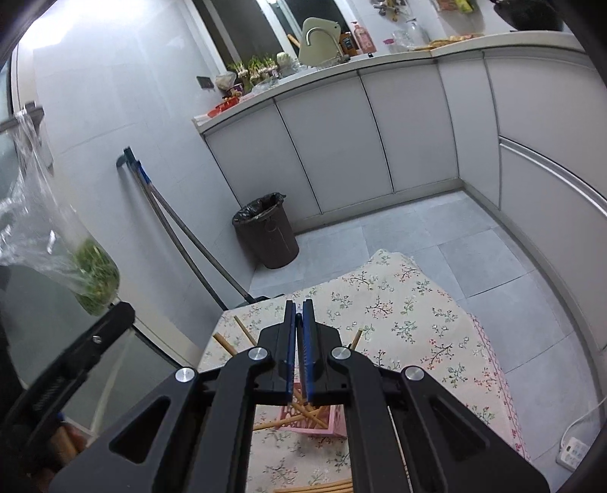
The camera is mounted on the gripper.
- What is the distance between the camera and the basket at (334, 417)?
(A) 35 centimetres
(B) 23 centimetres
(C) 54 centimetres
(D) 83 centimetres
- B
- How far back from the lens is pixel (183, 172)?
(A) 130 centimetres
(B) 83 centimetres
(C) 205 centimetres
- B
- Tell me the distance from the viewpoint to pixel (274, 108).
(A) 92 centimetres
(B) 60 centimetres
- A
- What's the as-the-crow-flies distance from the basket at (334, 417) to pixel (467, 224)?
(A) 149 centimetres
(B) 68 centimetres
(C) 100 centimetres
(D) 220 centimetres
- C
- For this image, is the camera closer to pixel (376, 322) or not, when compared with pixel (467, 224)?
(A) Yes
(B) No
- A
